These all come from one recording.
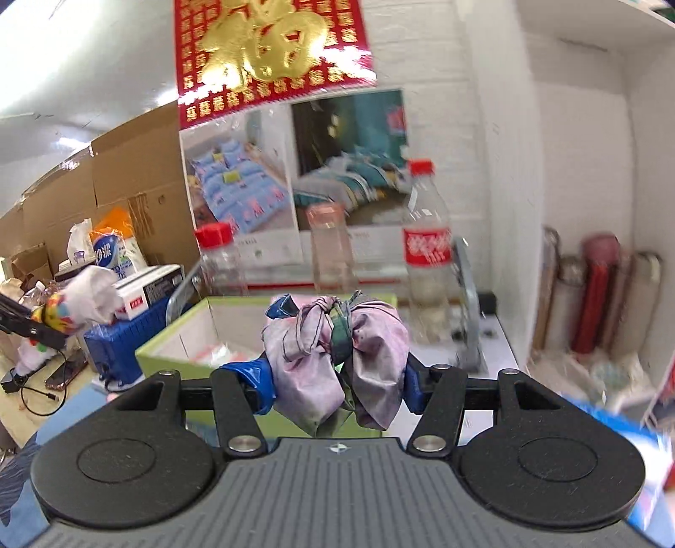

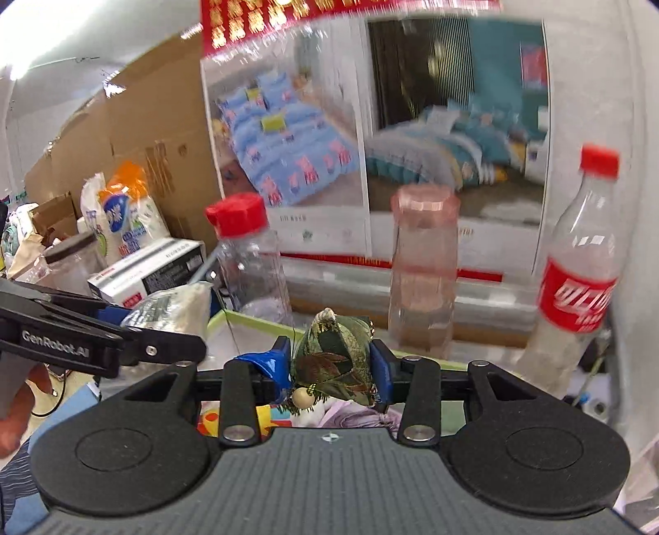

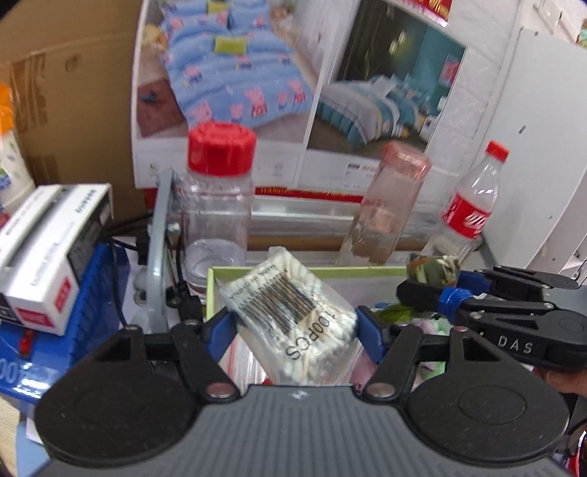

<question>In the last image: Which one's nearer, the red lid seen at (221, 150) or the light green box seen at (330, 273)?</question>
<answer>The red lid</answer>
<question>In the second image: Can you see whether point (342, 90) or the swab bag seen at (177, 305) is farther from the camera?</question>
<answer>Point (342, 90)</answer>
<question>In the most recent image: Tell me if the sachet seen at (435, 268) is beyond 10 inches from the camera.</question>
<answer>No</answer>
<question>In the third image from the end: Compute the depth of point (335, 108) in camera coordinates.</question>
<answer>Around 17.8 inches</answer>
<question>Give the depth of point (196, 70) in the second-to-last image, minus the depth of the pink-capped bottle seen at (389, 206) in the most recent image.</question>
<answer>2.5 inches</answer>
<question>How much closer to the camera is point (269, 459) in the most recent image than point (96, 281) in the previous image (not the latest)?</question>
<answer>11.2 inches</answer>
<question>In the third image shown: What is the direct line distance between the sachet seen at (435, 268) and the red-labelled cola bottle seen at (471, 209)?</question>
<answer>Around 6.7 inches</answer>
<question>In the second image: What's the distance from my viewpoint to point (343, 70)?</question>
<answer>Around 10.8 inches</answer>
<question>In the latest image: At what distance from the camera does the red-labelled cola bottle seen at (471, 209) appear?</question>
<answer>Around 11.5 inches</answer>
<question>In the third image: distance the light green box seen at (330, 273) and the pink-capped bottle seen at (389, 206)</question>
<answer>Around 3.8 inches</answer>
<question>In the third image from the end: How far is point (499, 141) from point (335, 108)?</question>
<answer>Around 10.1 inches</answer>
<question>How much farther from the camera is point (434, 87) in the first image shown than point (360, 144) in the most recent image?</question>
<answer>2.8 inches</answer>
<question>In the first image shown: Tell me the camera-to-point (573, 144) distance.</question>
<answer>Around 15.4 inches</answer>
